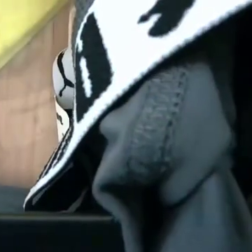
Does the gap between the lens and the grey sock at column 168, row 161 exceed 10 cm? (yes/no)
no
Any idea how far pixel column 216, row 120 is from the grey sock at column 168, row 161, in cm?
1.7 cm
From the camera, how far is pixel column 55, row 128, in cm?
21.0 cm
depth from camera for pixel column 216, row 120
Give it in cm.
5.9 cm
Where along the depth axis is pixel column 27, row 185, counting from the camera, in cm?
23.2 cm
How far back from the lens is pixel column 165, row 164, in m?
0.059 m
